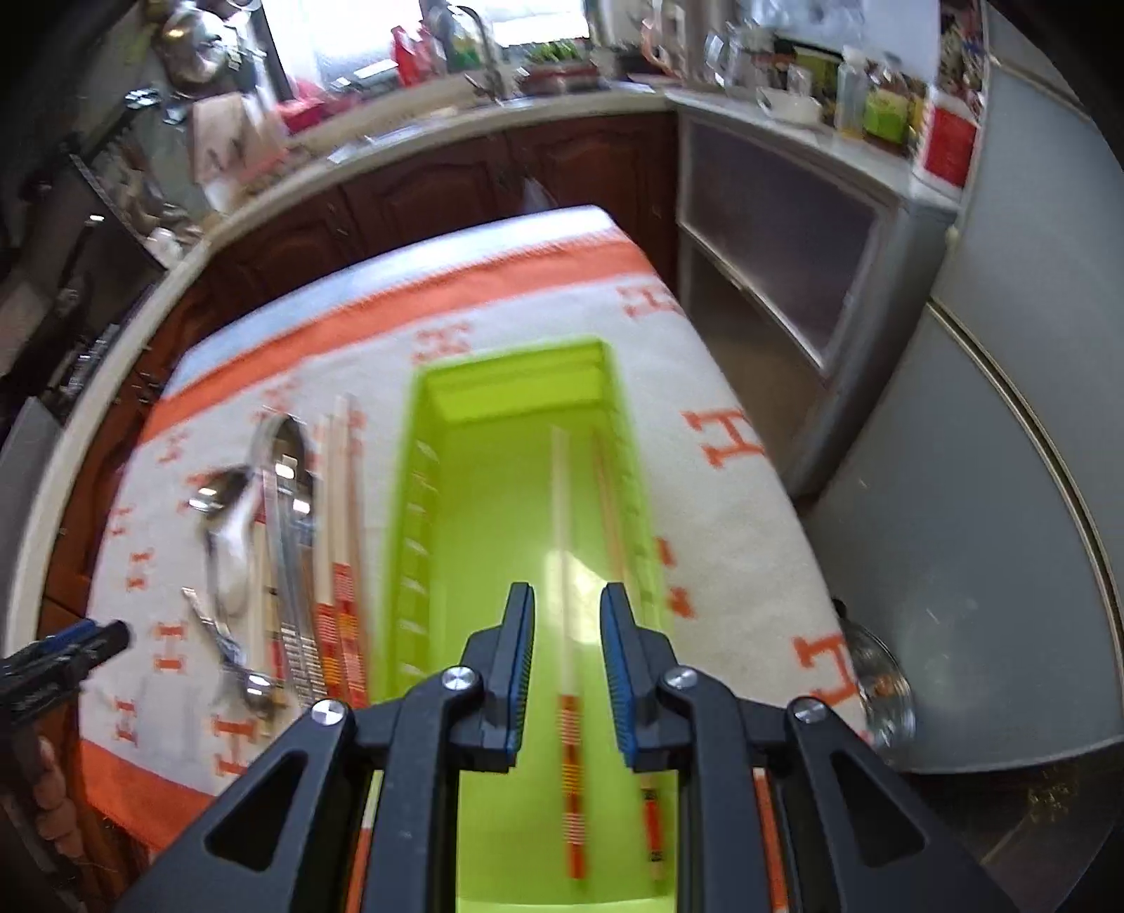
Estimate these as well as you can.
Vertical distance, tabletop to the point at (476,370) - 4 cm
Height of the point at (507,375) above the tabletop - 3 cm
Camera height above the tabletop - 20 cm
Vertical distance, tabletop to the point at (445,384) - 3 cm
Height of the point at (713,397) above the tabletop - 0 cm
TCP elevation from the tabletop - 7 cm
